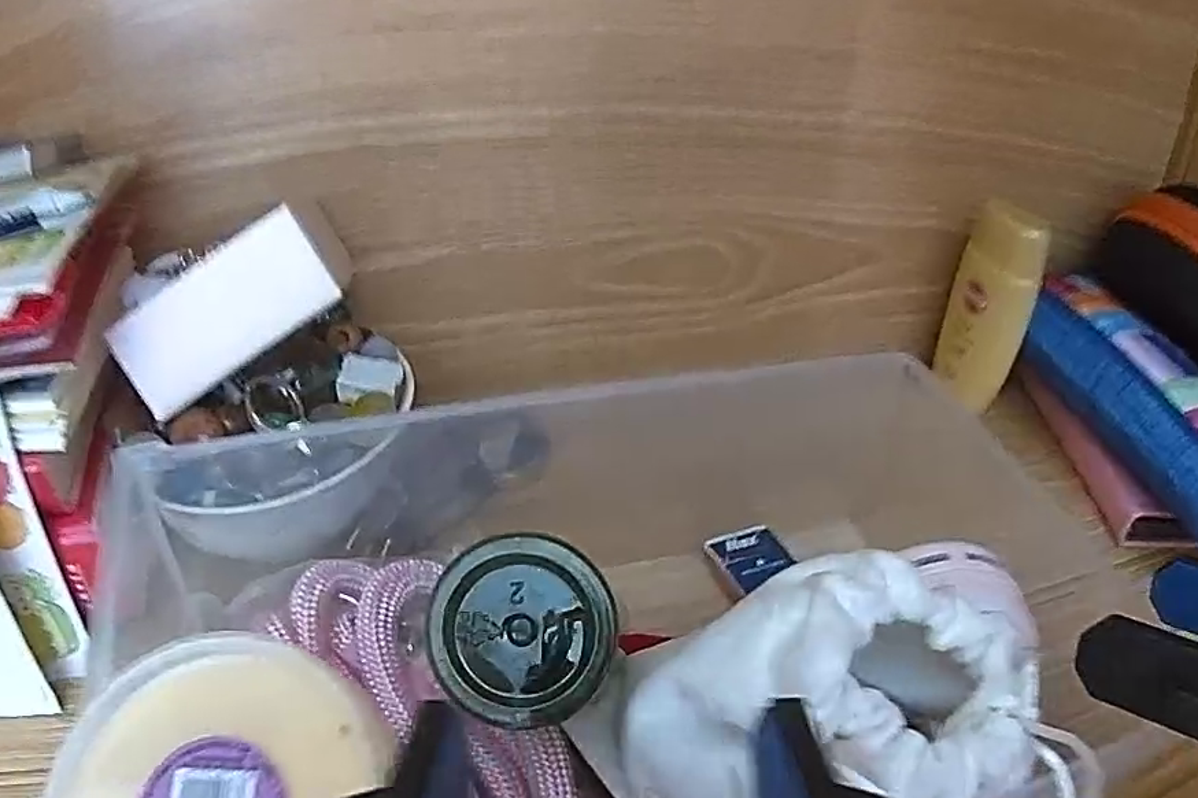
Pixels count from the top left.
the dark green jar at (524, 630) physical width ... 4.0 centimetres.
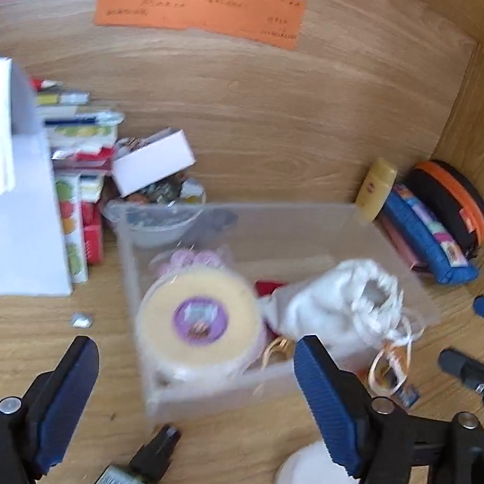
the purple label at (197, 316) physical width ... 2.9 centimetres.
